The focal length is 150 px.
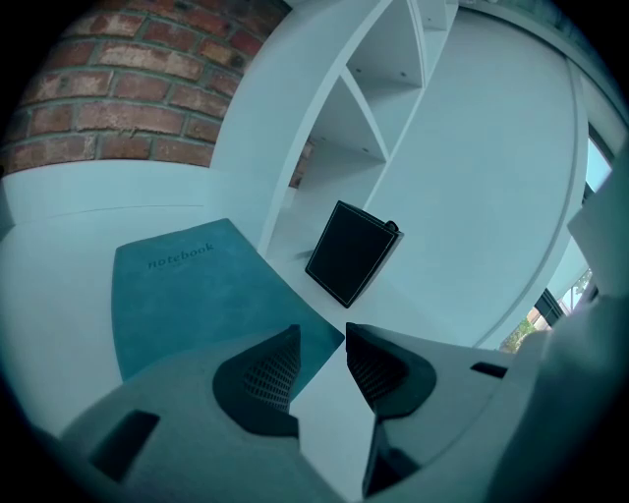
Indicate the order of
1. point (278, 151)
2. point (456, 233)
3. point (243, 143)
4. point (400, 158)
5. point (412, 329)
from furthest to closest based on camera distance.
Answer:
point (400, 158)
point (456, 233)
point (412, 329)
point (243, 143)
point (278, 151)

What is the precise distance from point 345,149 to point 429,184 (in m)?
0.251

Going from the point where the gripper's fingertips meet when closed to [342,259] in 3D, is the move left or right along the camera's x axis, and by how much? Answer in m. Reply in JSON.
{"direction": "right", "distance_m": 0.022}

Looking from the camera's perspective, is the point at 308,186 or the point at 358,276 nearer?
the point at 358,276

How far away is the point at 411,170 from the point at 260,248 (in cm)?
43.9

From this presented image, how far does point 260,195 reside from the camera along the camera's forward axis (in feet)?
0.485

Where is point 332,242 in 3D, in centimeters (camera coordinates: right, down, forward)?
(1.8, -1.3, 19.2)

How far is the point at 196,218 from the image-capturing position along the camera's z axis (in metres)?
0.223

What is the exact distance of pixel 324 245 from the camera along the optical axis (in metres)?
0.200

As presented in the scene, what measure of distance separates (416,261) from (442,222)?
13.5 cm

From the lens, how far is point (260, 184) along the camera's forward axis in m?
0.146

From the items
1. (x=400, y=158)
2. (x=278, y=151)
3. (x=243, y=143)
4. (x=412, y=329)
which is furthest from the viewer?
(x=400, y=158)

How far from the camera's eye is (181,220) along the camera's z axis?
0.649 ft

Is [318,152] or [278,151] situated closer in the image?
[278,151]

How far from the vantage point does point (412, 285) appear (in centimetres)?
40.0

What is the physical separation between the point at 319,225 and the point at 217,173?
0.279 m

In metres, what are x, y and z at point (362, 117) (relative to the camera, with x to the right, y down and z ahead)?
(0.059, -0.185, 0.159)

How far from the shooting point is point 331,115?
184 millimetres

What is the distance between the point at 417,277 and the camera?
39.2 centimetres

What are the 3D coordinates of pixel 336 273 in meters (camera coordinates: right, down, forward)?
(0.024, 0.029, 0.197)

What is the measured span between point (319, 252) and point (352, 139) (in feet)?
0.811

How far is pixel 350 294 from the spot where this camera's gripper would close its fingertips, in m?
0.087

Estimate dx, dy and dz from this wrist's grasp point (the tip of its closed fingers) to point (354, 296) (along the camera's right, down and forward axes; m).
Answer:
(0.039, 0.005, 0.078)

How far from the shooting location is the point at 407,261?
405 mm

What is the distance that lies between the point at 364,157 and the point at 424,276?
0.368 metres

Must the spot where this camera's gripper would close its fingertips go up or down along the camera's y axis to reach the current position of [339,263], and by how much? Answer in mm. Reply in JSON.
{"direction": "up", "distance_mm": 38}

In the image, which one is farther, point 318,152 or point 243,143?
point 318,152
